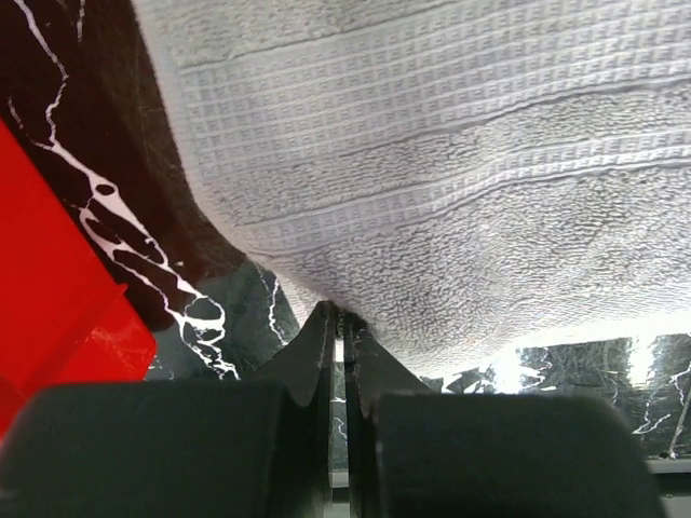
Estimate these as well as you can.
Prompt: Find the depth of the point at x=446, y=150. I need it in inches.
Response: 4.9 in

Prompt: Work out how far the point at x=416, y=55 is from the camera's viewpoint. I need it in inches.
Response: 4.4 in

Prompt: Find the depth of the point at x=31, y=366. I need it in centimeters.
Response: 11.9 cm

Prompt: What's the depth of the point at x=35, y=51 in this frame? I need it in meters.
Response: 0.123 m

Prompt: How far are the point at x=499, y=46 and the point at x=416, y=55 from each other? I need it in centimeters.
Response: 2.2 cm

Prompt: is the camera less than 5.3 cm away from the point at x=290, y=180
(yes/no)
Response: no

